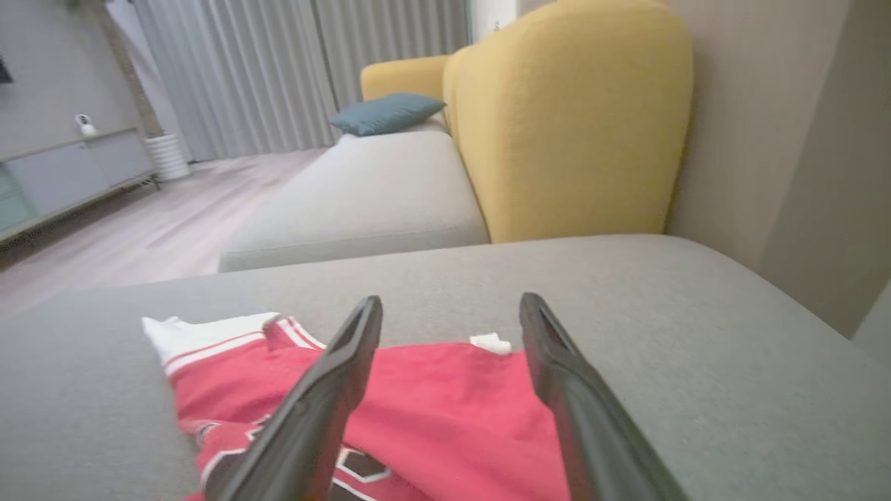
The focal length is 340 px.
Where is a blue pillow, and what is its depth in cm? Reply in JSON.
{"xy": [381, 115], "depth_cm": 161.6}
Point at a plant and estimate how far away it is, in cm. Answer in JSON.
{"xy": [137, 91], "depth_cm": 267.9}
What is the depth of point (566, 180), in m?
0.558
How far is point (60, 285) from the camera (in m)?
1.395
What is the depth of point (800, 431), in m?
0.220
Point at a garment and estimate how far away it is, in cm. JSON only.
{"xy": [450, 423], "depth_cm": 19.7}
